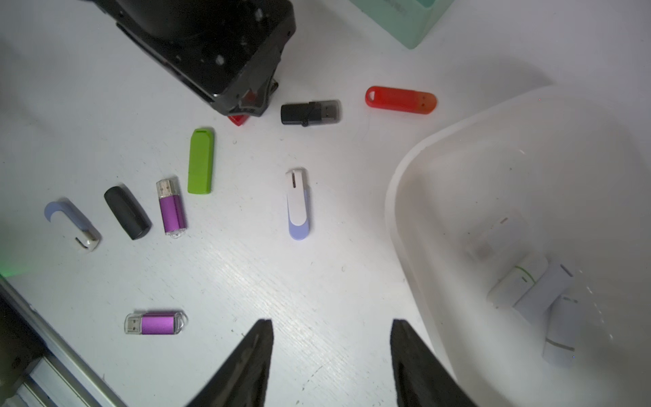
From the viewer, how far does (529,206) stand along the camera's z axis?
201mm

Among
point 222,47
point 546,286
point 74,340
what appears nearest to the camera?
point 222,47

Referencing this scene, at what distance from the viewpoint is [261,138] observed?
21.8 cm

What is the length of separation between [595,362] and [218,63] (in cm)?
34.9

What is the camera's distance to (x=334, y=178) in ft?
0.69

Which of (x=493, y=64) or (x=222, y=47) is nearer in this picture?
(x=222, y=47)

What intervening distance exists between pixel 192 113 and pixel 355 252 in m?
0.20

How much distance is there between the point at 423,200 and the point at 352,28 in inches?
6.58

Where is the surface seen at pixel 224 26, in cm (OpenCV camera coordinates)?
(-5.3, -8.5, 11.8)

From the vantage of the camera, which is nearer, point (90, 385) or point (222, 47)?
point (222, 47)

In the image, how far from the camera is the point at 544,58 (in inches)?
8.26

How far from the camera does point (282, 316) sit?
0.679 feet

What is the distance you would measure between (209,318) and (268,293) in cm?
6.0

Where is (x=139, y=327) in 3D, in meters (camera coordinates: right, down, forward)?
(-0.171, 0.107, 0.209)

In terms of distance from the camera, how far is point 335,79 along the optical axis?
217mm

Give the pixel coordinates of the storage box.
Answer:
(405, 197)

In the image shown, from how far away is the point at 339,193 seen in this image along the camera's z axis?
211mm

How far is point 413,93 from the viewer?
20.6cm
